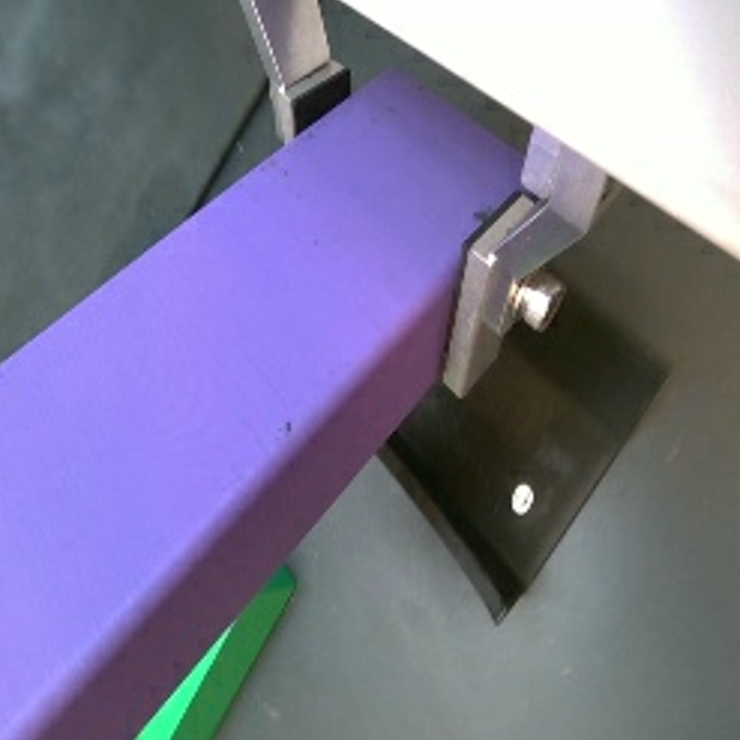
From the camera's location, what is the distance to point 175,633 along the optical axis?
95 millimetres

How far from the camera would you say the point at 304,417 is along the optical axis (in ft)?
0.335

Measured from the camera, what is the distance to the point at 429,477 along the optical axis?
0.254 m

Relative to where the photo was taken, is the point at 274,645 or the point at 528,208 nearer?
the point at 528,208

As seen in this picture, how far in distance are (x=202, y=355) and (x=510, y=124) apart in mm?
250

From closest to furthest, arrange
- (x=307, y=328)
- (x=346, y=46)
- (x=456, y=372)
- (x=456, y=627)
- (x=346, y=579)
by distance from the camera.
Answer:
(x=307, y=328), (x=456, y=372), (x=456, y=627), (x=346, y=579), (x=346, y=46)

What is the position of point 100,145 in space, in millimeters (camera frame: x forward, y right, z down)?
(358, -210, -131)

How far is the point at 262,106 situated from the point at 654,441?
0.332m

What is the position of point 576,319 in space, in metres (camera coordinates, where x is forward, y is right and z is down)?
(0.228, 0.100, -0.018)

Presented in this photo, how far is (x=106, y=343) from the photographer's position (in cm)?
11.0

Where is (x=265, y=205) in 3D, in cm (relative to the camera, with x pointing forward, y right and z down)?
(13.3, -3.0, -3.5)

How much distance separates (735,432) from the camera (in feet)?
0.727

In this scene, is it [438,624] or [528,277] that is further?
[438,624]

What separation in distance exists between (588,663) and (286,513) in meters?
0.193

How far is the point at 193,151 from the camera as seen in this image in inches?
14.74

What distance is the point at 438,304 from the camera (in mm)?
123

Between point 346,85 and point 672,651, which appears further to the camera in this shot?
point 672,651

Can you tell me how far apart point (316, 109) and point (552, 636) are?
216mm

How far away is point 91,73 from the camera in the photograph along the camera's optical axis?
0.345 m

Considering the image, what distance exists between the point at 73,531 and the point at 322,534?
21.8 centimetres

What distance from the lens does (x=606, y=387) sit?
0.744 feet

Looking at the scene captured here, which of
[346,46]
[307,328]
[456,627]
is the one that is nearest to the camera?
[307,328]

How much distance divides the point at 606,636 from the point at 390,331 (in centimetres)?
18.9
